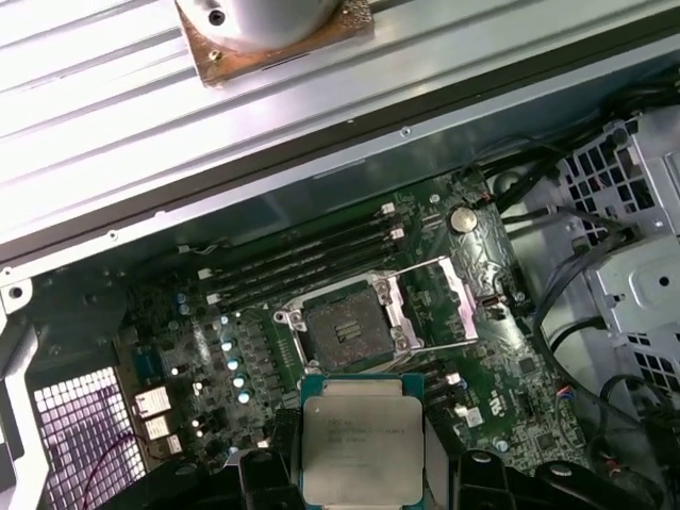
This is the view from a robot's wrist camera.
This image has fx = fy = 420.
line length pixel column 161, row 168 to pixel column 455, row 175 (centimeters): 24.5
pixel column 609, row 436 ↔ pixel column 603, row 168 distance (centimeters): 20.2
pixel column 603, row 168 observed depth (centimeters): 29.3
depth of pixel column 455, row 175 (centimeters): 33.4
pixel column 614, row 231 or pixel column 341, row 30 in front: pixel column 614, row 231
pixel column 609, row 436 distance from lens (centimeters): 32.0
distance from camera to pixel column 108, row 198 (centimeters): 35.6
